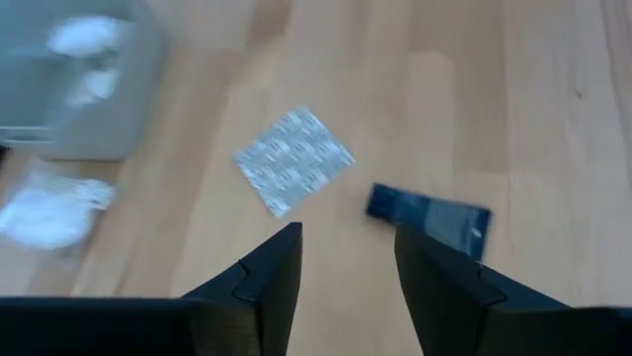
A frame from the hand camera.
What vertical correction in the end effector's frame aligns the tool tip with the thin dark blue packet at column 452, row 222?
0.064m down
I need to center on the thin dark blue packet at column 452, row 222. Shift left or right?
Right
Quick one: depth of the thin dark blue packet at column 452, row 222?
Around 0.260m
